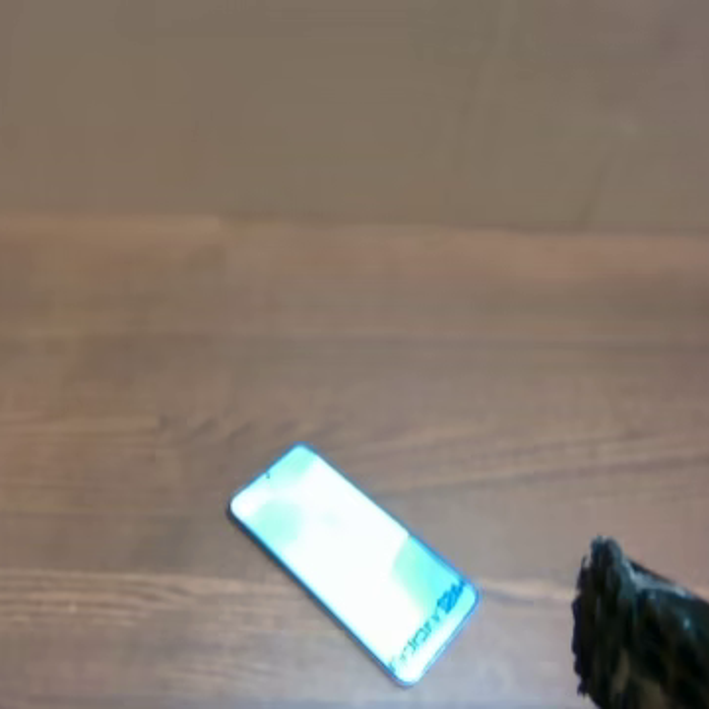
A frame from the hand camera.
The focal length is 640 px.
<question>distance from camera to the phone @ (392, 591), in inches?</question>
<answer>The depth is 15.5 inches.</answer>
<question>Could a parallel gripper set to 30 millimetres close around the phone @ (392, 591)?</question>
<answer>no</answer>
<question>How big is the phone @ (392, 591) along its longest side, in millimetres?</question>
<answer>Estimated 158 millimetres.</answer>
